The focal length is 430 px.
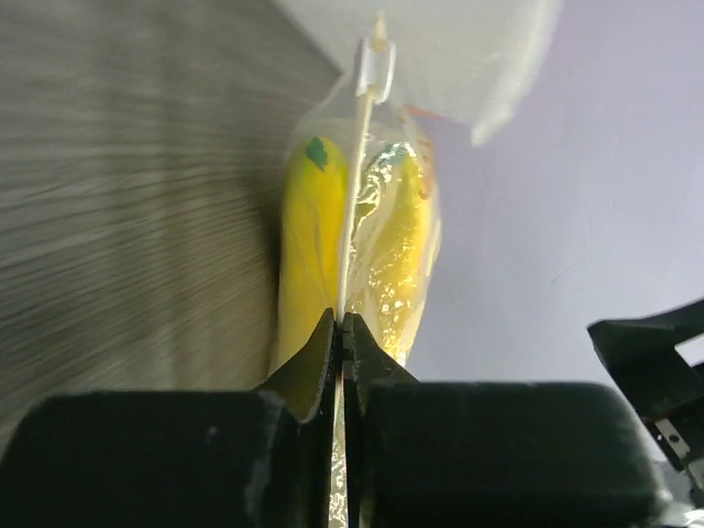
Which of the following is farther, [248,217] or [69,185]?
[248,217]

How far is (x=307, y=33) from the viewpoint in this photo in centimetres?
24.0

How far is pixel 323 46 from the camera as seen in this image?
27.2cm

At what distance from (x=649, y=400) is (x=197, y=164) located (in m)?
0.347

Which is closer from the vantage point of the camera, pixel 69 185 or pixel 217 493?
pixel 217 493

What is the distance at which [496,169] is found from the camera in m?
0.777

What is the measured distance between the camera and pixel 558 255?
78.4cm

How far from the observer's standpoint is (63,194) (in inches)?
3.82

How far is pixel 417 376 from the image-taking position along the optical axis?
895 mm

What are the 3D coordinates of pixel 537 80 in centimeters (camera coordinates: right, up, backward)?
(31.6, 31.8, -73.4)

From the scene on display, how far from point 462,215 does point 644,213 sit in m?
0.306

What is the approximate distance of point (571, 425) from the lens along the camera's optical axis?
3.2cm

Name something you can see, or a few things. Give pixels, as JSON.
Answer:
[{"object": "white slider", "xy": [374, 68]}]

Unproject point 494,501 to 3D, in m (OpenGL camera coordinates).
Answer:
(0.010, -0.016, -0.029)

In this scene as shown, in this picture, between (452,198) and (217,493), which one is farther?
(452,198)

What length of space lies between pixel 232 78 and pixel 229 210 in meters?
0.051

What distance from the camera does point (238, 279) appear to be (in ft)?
0.625
